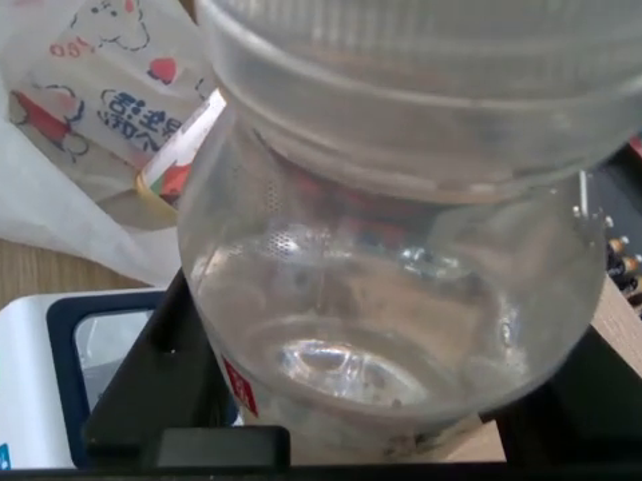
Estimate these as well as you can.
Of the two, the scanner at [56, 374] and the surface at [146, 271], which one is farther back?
The surface at [146, 271], I'd say.
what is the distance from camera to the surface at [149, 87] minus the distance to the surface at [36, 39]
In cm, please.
I'd say 9.6 cm.
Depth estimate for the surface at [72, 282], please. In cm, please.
Around 27.7 cm.
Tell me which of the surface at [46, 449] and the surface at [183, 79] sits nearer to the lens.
The surface at [46, 449] is in front.
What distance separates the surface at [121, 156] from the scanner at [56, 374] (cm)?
About 23.3 cm, straight-line.
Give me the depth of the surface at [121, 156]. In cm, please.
Estimated at 37.2 cm.
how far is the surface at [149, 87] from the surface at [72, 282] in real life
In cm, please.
About 19.7 cm.
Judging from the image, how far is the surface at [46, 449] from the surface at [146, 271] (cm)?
~12.1 cm
